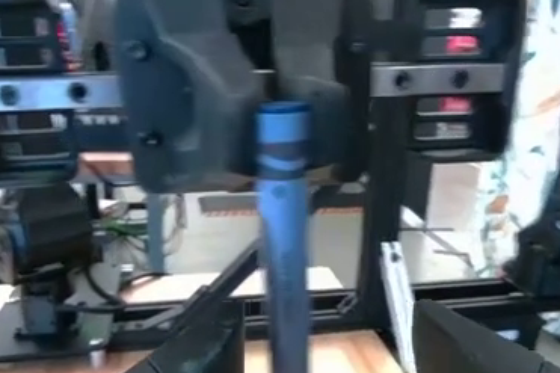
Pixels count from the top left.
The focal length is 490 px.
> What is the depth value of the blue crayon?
Looks like 0.092 m.
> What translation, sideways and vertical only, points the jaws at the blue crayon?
Approximately 0.011 m left and 0.046 m up.
